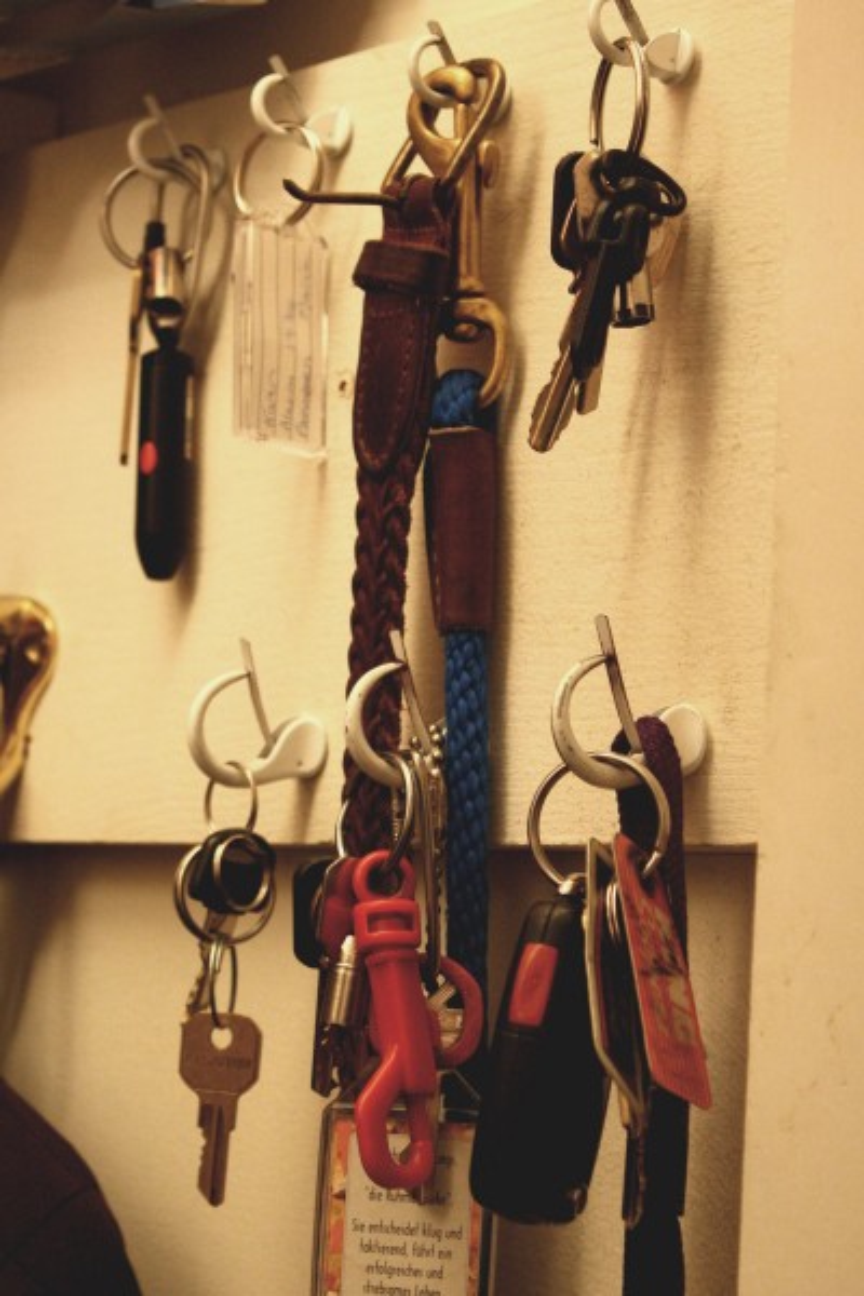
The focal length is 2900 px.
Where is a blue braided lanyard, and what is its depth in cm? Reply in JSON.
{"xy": [467, 729], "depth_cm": 69.4}
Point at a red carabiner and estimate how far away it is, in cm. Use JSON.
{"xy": [394, 1029], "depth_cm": 64.1}
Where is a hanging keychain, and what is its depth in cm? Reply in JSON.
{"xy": [167, 359], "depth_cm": 79.5}
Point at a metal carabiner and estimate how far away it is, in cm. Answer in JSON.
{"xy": [469, 184], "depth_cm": 71.9}
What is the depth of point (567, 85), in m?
0.723
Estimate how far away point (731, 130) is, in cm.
68.6
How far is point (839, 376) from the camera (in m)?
0.662
